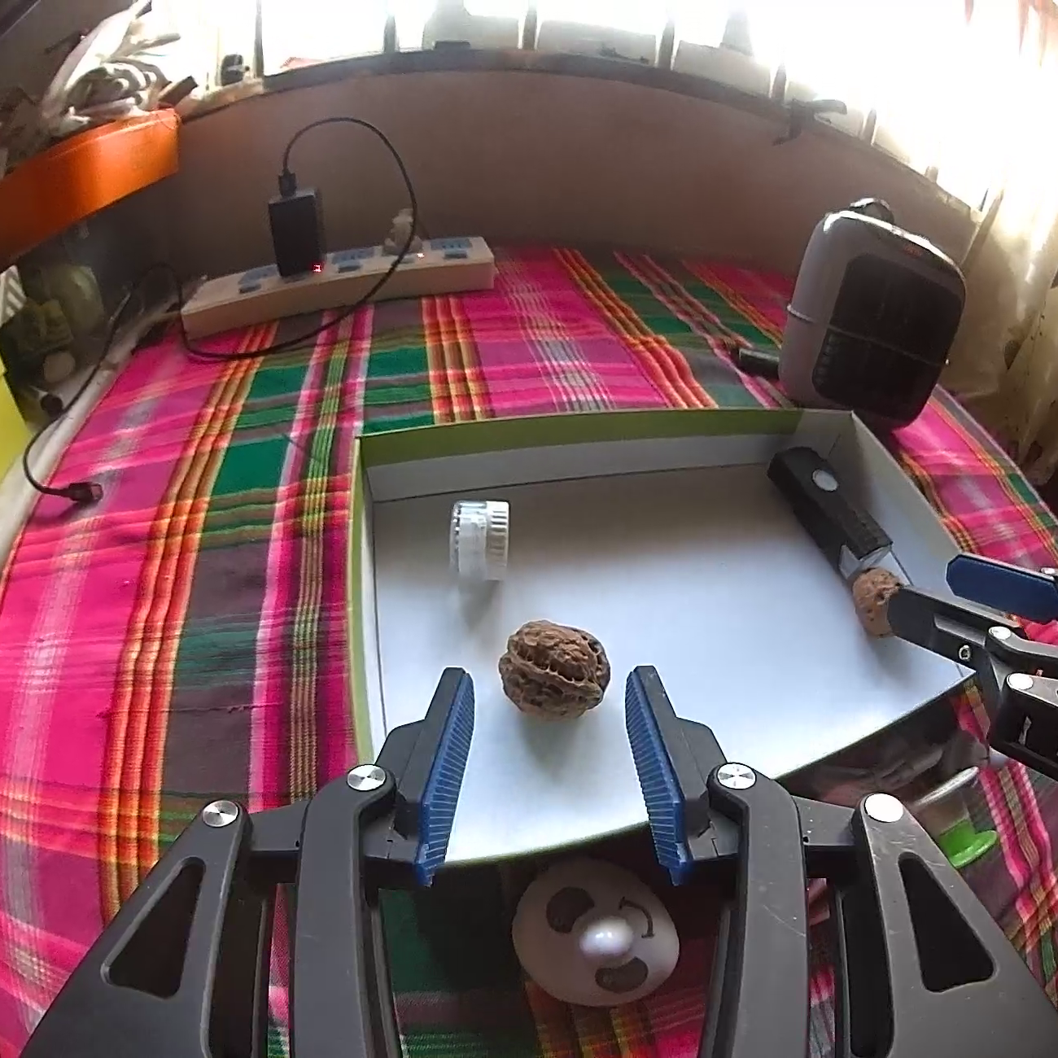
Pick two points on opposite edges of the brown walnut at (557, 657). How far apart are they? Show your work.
Actual span ≈ 2.6 cm
Edges: (542, 717), (566, 625)
Span in pixels = √((566 - 542)² + (717 - 625)²) = 95 px
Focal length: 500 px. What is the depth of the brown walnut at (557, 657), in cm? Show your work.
Distance from the camera = focal length × actual span / span in pixels = 500 × 2.6 / 95 = 13.7 cm
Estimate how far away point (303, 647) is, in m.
0.155
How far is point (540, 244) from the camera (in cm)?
43.9
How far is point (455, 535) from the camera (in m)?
0.158
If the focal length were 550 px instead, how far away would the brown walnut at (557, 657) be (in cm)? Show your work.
Distance from the camera = focal length × actual span / span in pixels = 550 × 2.6 / 95 = 15.1 cm
